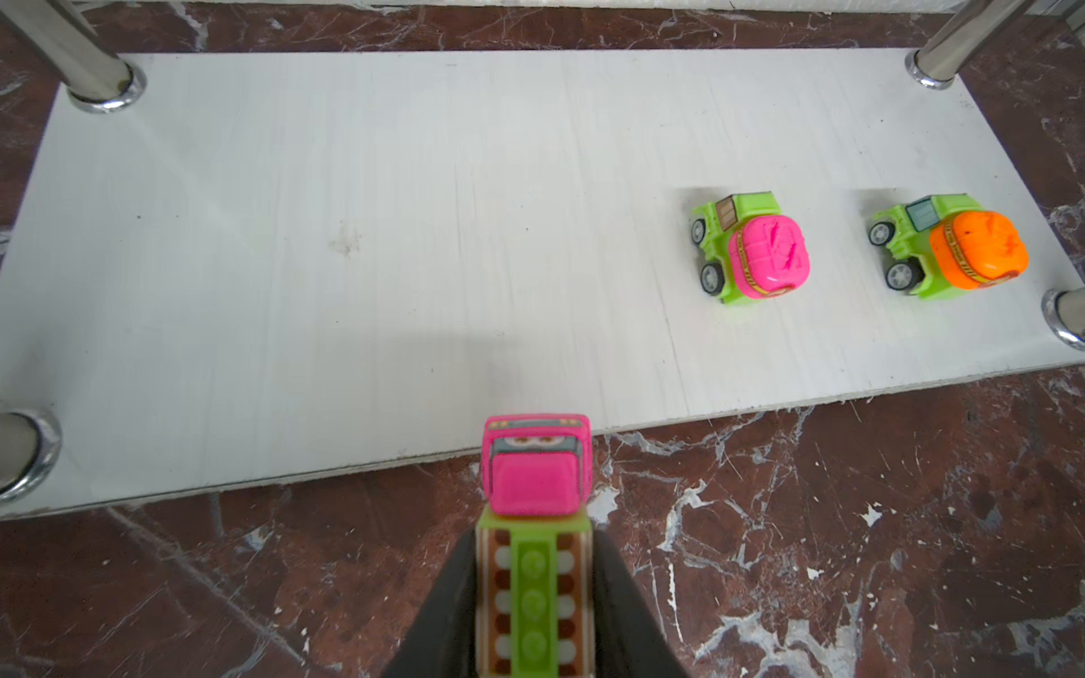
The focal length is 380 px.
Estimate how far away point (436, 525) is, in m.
0.196
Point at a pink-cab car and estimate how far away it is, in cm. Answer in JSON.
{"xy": [537, 448], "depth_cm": 9.1}
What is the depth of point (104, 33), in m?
0.272
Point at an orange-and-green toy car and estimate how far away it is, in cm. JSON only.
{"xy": [955, 246], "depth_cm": 16.1}
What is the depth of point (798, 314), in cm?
17.9
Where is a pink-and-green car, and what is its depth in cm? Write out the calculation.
Location: (751, 243)
Edges: (737, 193), (761, 299)
Apparent span = √((761 - 737)² + (299 - 193)²) = 109 px
Real span ≈ 4.3 cm
Depth = focal length × real span / apparent span = 380 × 4.3 / 109 = 15.0 cm
